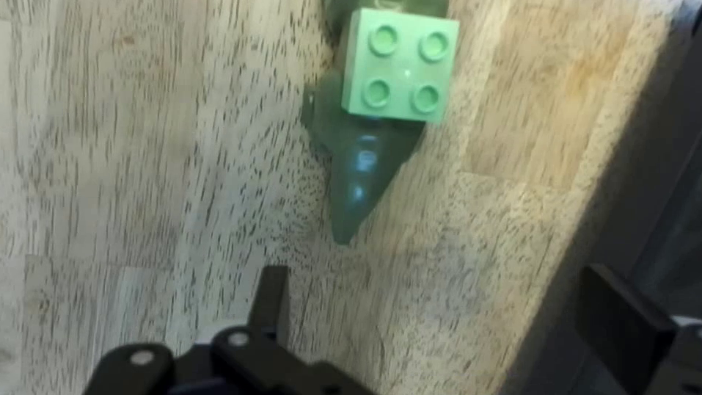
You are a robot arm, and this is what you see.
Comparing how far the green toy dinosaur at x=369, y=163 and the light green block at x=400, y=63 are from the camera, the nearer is the light green block.
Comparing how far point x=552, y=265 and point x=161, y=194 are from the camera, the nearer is point x=161, y=194.
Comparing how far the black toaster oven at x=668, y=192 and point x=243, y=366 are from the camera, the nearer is point x=243, y=366.
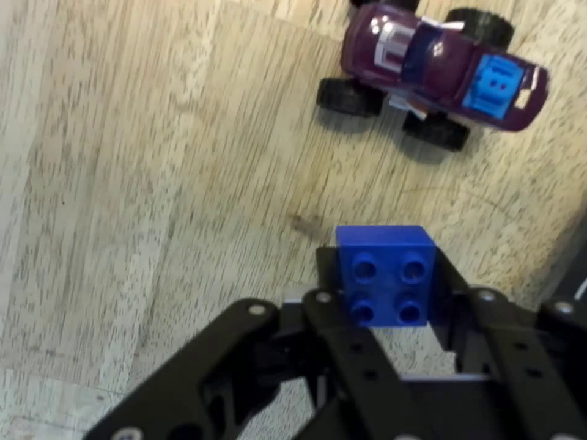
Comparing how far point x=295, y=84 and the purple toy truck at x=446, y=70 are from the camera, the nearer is the purple toy truck at x=446, y=70.
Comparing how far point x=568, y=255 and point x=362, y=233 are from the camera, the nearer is point x=362, y=233.
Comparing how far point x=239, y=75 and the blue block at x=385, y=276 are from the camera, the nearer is the blue block at x=385, y=276.
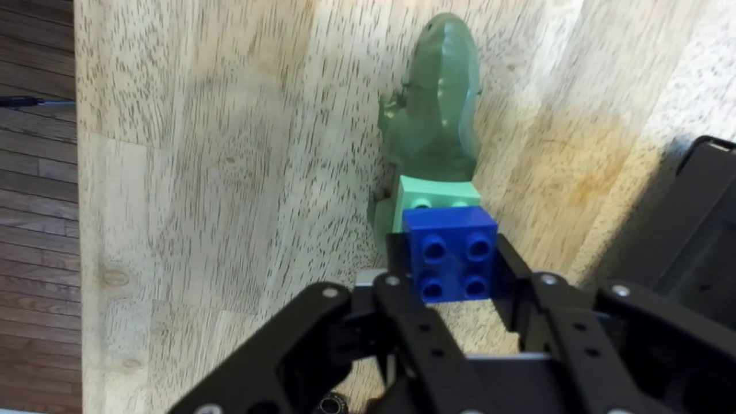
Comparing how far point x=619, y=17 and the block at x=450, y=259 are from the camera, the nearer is the block at x=450, y=259.
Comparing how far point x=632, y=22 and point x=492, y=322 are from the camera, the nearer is point x=632, y=22.
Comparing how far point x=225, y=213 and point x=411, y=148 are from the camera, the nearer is point x=411, y=148.
